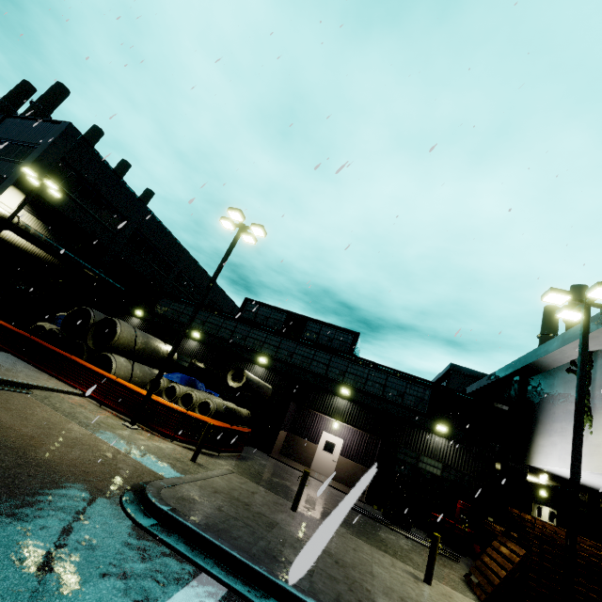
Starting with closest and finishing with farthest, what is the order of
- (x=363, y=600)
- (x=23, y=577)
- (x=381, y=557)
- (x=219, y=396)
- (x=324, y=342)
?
(x=23, y=577)
(x=363, y=600)
(x=381, y=557)
(x=219, y=396)
(x=324, y=342)

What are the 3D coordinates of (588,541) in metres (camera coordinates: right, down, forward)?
(8.55, 7.15, 8.96)

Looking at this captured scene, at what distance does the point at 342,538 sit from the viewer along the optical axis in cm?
889

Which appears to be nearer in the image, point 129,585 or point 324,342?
point 129,585

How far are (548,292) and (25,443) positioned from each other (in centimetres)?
1597

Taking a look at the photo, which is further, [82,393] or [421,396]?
[421,396]

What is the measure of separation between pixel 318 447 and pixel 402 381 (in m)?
7.19

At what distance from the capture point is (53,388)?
11797 millimetres

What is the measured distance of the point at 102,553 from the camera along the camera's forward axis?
178 inches

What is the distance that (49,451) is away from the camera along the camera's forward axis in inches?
277

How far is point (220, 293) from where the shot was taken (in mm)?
45594

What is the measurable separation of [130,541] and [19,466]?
114 inches

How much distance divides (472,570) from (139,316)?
1015 inches

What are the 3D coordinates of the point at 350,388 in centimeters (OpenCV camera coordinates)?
(321, 573, 1959)

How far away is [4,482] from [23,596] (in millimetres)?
2770

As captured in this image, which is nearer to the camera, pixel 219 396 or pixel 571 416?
pixel 571 416

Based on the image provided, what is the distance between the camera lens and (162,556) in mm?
5059

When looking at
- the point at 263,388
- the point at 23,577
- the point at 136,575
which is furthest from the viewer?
the point at 263,388

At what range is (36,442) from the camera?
23.7ft

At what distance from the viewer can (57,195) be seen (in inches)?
821

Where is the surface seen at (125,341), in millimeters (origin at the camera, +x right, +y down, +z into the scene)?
(-9689, 2260, 16625)

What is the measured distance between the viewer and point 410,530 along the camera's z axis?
1355 cm

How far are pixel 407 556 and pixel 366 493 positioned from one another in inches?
279
